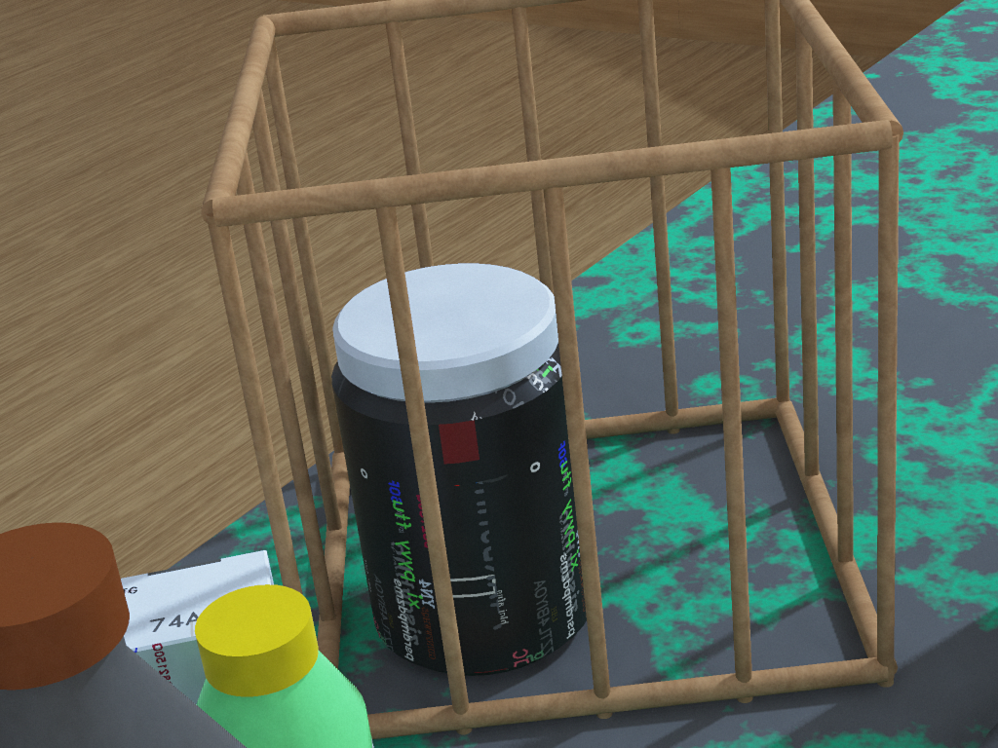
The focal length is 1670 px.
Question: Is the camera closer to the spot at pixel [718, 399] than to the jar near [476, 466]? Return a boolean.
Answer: false

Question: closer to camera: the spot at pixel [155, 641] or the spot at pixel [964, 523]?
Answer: the spot at pixel [155, 641]

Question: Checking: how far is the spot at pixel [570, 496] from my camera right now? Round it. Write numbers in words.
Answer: twenty-two inches

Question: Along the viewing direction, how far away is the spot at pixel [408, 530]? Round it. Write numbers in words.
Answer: twenty-two inches

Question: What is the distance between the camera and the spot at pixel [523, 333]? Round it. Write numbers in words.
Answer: twenty-one inches

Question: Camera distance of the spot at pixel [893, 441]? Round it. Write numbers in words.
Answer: twenty inches

